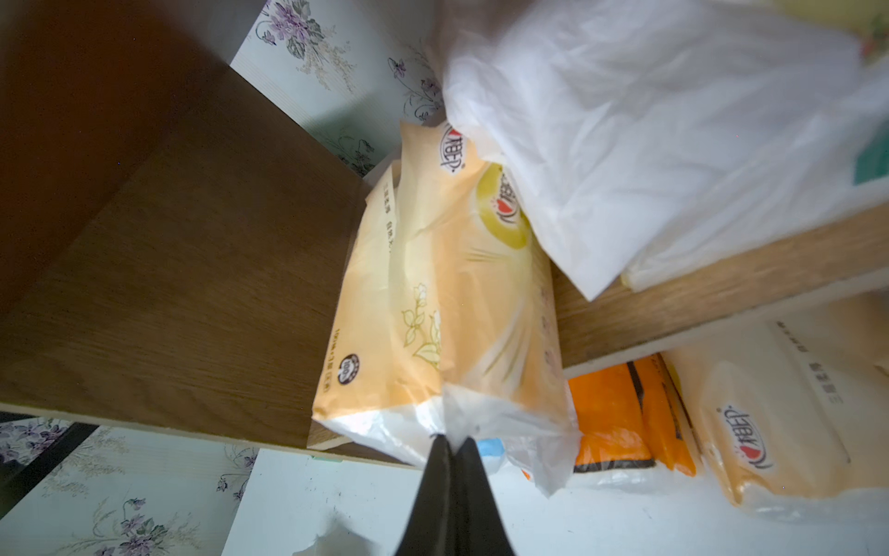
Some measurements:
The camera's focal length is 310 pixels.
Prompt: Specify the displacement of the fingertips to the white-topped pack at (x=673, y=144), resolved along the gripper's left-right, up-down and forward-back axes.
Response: Right by 5.1 cm, up by 8.1 cm and forward by 1.4 cm.

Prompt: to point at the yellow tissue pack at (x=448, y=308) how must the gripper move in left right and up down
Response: Right by 0.0 cm and up by 3.7 cm.

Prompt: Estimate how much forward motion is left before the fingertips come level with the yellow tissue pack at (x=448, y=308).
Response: 1.8 cm.

